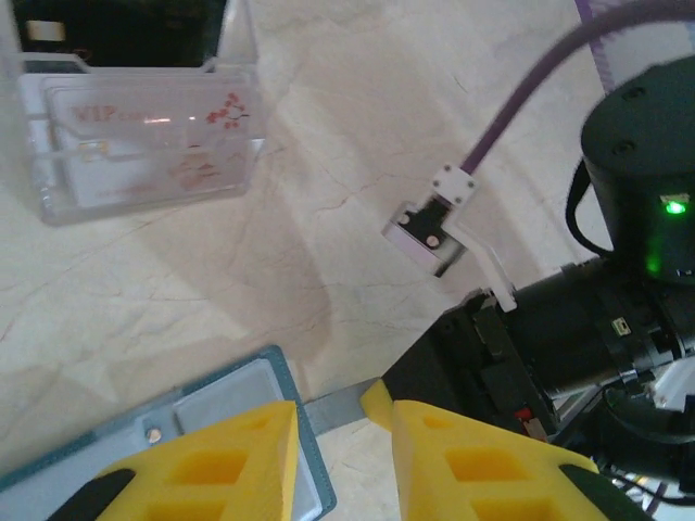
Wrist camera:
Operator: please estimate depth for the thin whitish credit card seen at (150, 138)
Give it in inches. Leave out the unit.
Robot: 7.8
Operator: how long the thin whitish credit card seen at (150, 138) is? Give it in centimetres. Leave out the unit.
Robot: 8.7
